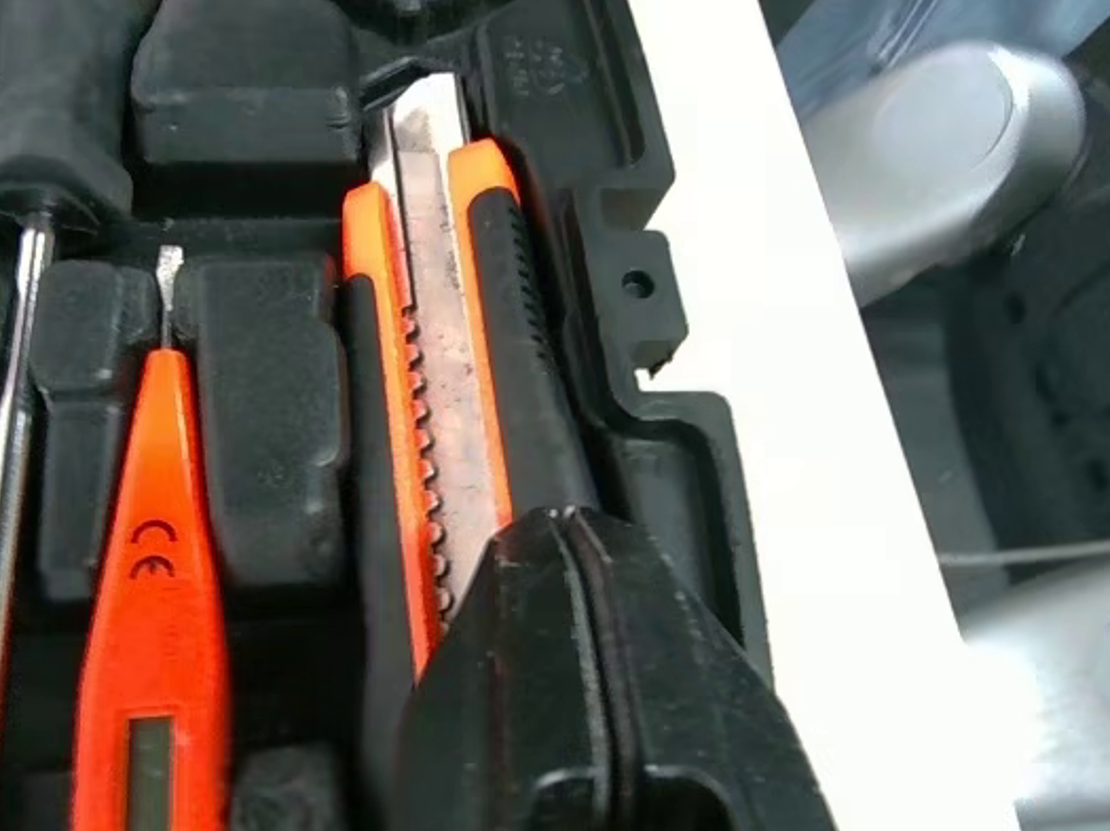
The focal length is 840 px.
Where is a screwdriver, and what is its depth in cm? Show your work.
Pixel: (149, 789)
Endpoints: (93, 622), (220, 627)
Size in the image = √((220 - 93)² + (627 - 622)²) = 127 px
Actual size ≈ 1.5 cm
Distance = focal length × actual size / size in the image = 840 × 1.5 / 127 = 9.9 cm
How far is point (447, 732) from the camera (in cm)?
6.3
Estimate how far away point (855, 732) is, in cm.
12.8
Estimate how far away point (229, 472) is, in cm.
10.9
